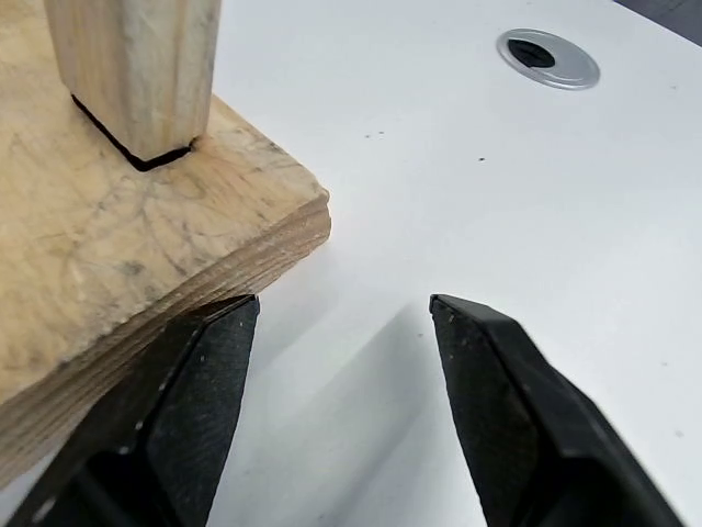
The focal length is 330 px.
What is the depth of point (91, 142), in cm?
10.0
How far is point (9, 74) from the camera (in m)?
0.109
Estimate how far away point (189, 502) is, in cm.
6.1
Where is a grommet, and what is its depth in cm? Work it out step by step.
Position in the image: (545, 57)
Opposite edges: (501, 37), (597, 81)
Size in the image = √((597 - 501)² + (81 - 37)²) = 106 px
True size ≈ 6.8 cm
Depth = focal length × true size / size in the image = 330 × 6.8 / 106 = 21.2 cm
